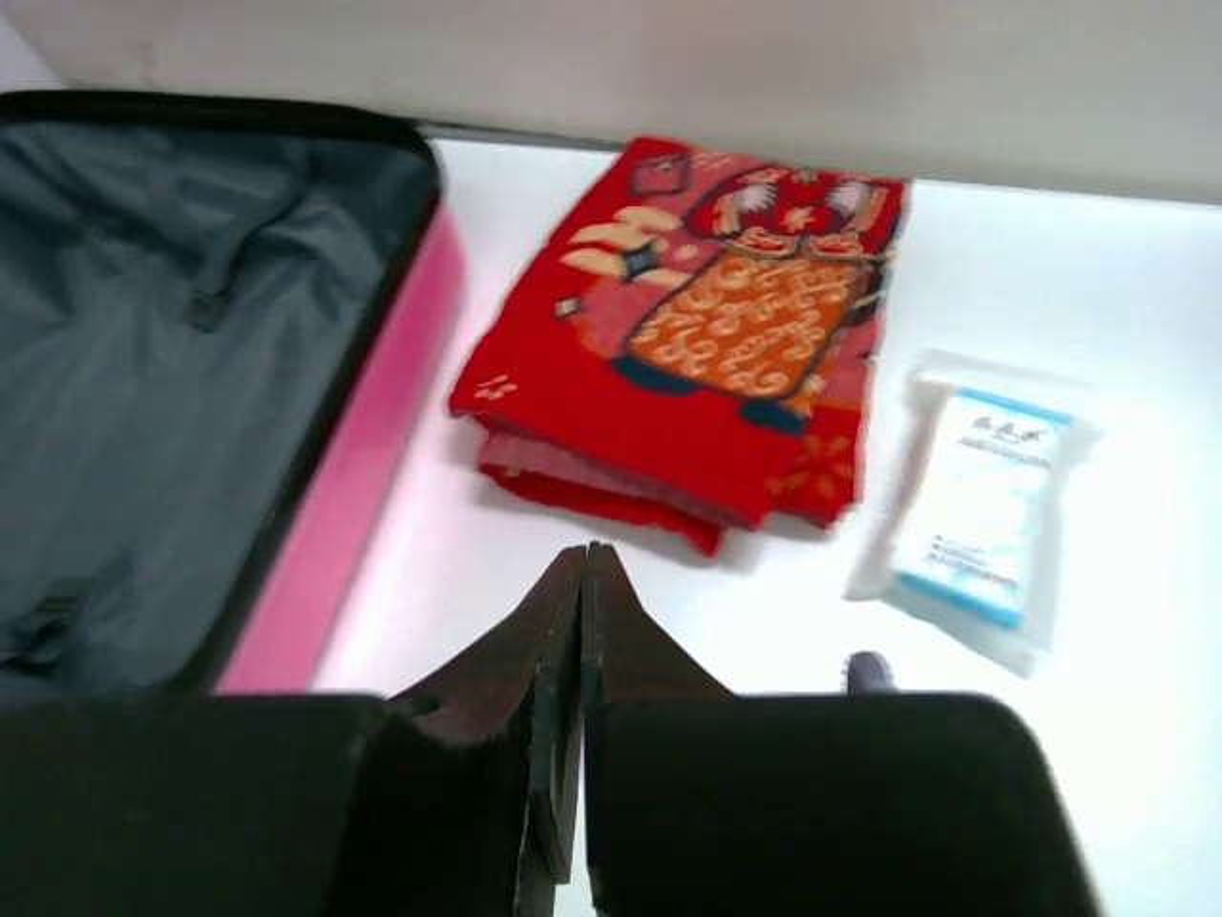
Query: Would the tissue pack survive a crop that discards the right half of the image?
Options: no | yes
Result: no
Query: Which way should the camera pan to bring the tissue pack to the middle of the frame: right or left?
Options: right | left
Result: right
